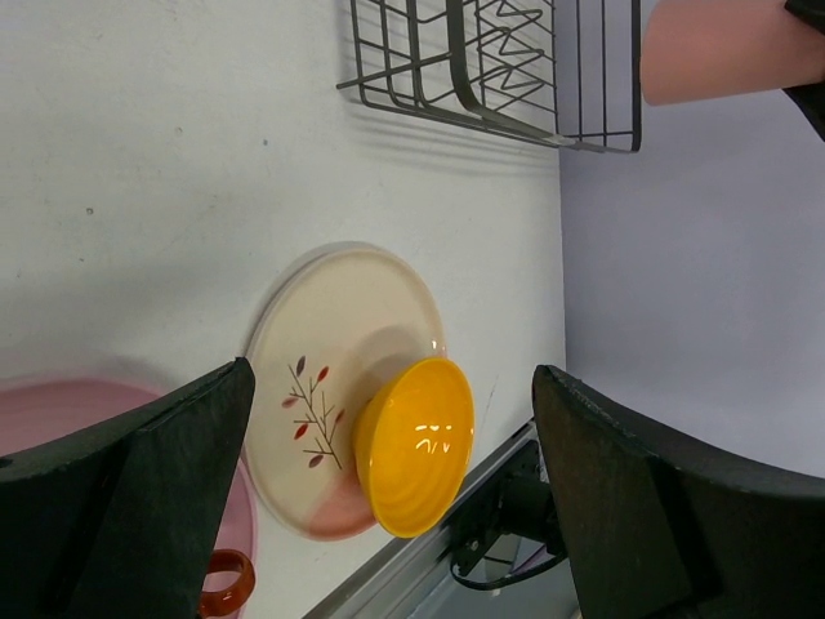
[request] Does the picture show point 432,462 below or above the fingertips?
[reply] below
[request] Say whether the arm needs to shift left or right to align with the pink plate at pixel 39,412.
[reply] left
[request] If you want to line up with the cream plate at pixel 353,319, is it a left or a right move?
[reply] left
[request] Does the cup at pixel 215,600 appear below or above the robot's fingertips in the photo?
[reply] below
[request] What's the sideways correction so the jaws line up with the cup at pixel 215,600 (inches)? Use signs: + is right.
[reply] -3
